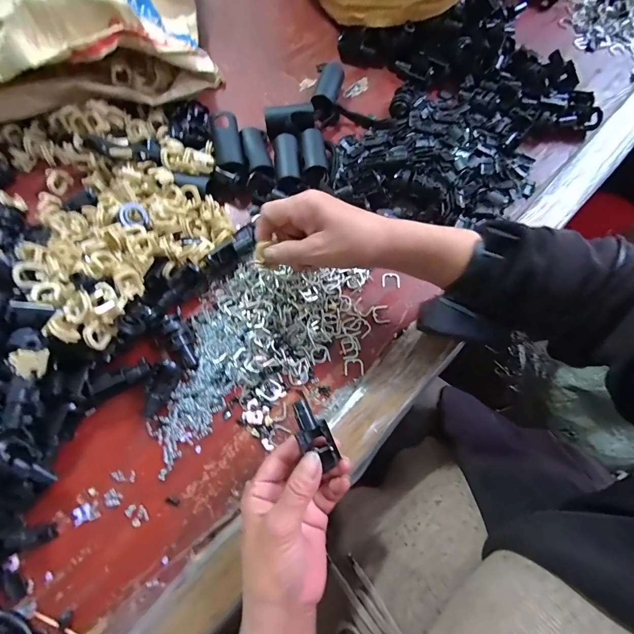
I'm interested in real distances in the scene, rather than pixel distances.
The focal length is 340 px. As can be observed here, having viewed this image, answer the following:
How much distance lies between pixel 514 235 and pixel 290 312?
0.203 m

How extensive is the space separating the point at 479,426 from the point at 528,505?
0.363 feet

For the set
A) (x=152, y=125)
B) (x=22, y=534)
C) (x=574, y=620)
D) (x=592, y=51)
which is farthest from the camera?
(x=592, y=51)

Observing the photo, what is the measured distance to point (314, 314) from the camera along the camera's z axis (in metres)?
0.351

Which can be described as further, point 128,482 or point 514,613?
point 128,482

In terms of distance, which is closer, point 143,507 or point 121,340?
point 143,507

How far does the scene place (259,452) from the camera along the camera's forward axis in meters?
0.312

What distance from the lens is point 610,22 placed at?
49.8 cm

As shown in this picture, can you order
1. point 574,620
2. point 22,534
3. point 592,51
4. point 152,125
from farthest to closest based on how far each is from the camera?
point 592,51 → point 152,125 → point 22,534 → point 574,620

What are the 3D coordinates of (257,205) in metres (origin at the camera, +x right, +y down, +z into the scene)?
(-0.070, -0.130, 0.399)

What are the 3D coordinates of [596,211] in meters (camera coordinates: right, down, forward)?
(0.584, -0.222, 0.713)

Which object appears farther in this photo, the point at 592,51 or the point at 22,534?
the point at 592,51

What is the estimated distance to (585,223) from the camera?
721mm

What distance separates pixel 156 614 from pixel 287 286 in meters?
0.286

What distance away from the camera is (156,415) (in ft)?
1.036

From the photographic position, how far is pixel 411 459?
1.197ft

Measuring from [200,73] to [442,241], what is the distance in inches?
13.52

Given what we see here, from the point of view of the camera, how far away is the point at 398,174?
0.381 m

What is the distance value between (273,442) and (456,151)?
1.262 ft

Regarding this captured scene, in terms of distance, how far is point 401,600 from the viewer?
24.7 cm

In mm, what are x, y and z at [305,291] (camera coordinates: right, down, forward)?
(-12, -27, 356)

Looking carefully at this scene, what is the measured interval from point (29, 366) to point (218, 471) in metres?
0.176

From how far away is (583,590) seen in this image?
153 mm
